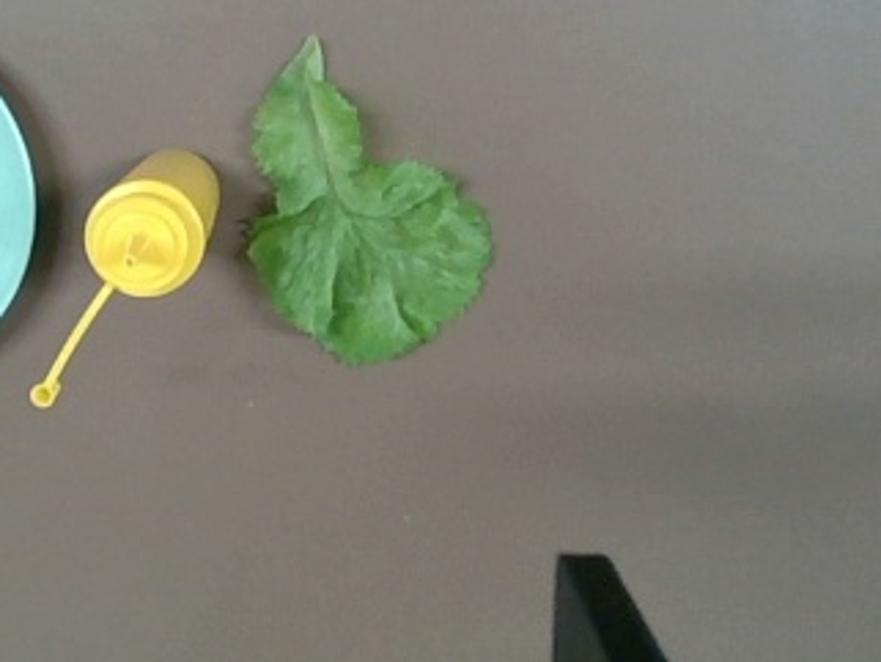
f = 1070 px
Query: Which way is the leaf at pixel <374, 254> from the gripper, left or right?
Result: With respect to the fingers, the leaf at pixel <374, 254> is located on the right.
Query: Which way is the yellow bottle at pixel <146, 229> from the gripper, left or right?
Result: With respect to the fingers, the yellow bottle at pixel <146, 229> is located on the left.
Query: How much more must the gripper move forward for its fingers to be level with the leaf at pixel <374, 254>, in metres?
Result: Along the tool axis, the leaf at pixel <374, 254> sits beyond the tool tip by 0.392 m.
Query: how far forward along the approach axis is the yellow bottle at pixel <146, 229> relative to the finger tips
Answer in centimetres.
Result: The forward distance from the fingertips along the gripper's axis to the yellow bottle at pixel <146, 229> is 25.2 cm.
